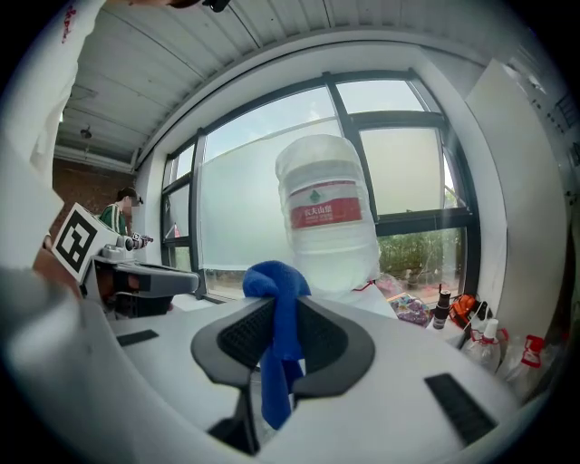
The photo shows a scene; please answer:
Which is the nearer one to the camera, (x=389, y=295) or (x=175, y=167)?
(x=389, y=295)

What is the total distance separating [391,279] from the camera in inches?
37.70

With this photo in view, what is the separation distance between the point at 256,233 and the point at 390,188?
111.3cm

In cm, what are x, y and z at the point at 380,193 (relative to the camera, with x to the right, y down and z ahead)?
(64.2, -25.3, 84.4)

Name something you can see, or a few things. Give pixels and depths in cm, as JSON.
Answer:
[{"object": "cloth", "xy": [279, 305], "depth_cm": 9.8}]

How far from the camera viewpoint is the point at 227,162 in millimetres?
1357

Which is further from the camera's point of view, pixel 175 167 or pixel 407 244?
pixel 175 167

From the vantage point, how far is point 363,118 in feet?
2.72

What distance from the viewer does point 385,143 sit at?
830 mm

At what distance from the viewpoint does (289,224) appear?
39.9 centimetres

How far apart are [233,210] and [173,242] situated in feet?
4.06

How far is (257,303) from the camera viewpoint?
3.49 inches

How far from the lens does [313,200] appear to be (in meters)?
0.32

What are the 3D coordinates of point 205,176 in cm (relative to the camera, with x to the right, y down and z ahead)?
(-103.1, -65.7, 148.2)

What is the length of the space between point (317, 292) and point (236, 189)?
4.075ft

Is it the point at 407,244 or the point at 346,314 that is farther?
the point at 407,244

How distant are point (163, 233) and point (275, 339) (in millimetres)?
2555

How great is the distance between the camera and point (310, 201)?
1.067ft
